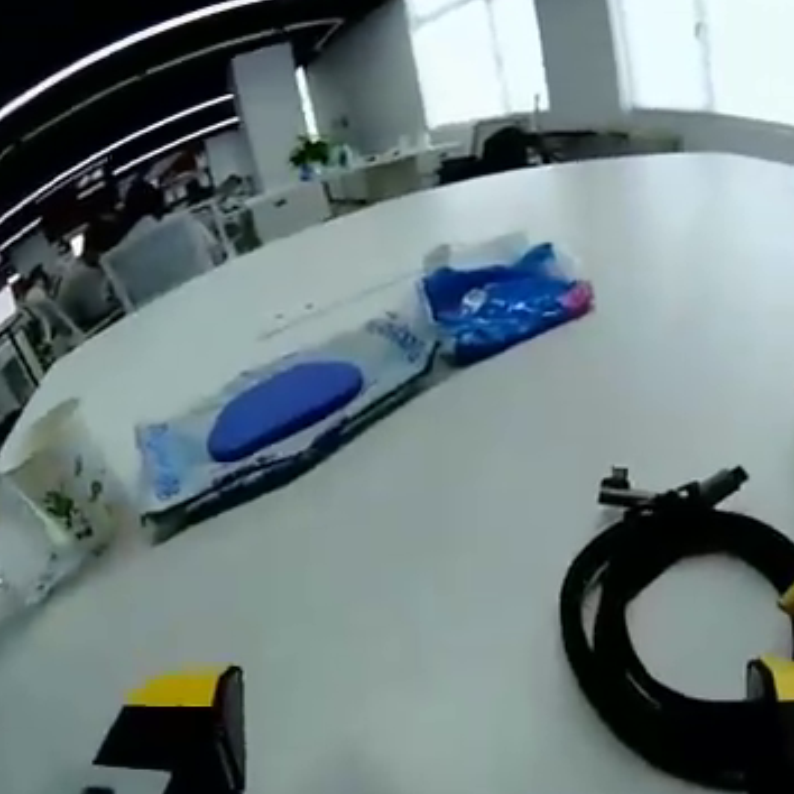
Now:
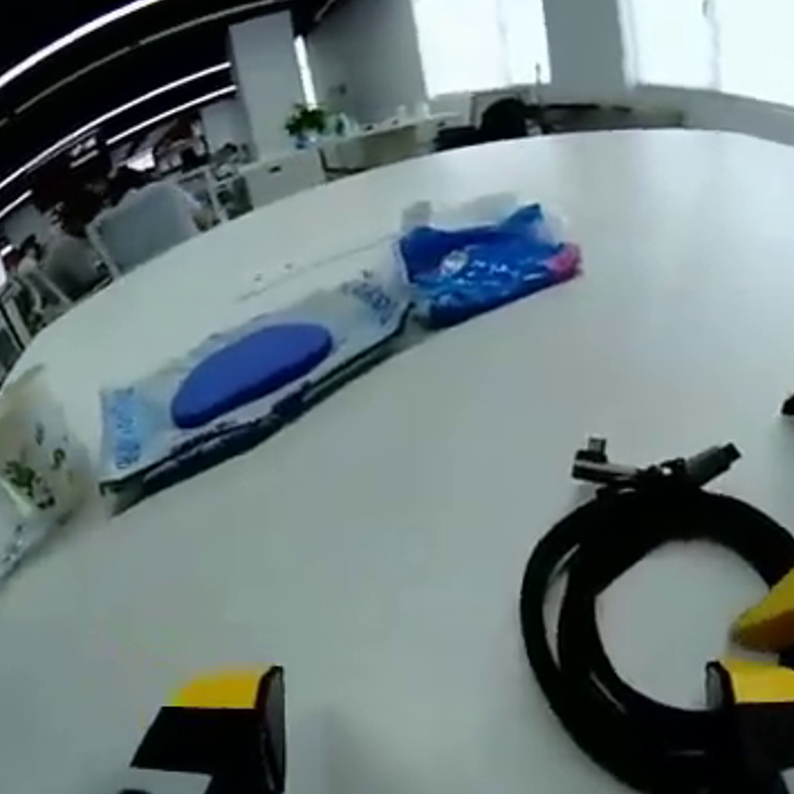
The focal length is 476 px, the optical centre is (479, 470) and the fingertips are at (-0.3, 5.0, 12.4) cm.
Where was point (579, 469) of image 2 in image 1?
[604, 495]
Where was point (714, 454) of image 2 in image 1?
[724, 476]
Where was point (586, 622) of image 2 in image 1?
[618, 627]
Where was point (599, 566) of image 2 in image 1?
[628, 578]
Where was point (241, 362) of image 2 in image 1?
[274, 399]
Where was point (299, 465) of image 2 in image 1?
[337, 499]
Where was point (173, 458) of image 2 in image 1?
[216, 490]
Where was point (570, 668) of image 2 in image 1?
[607, 668]
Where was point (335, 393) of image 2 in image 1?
[368, 429]
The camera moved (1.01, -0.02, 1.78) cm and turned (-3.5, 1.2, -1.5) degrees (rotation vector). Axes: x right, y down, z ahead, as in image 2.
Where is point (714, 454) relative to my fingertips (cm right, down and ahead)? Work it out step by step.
In image 1: (724, 476)
Lens distortion: too large to triangulate
Depth ≈ 15.8 cm
Right of the camera ≈ 8.5 cm
Down from the camera ≈ -0.6 cm
Offset = (right, down, depth) - fingertips = (8.5, -0.6, 15.8) - (-0.3, 5.0, 12.4) = (8.8, -5.6, 3.4) cm
Between the fingers? no
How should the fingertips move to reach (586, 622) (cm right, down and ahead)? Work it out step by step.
In image 1: (618, 627)
Lens distortion: too large to triangulate
Depth ≈ 13.6 cm
Right of the camera ≈ 3.2 cm
Down from the camera ≈ 4.6 cm
Offset = (right, down, depth) - fingertips = (3.2, 4.6, 13.6) - (-0.3, 5.0, 12.4) = (3.5, -0.4, 1.2) cm
Between the fingers? maybe
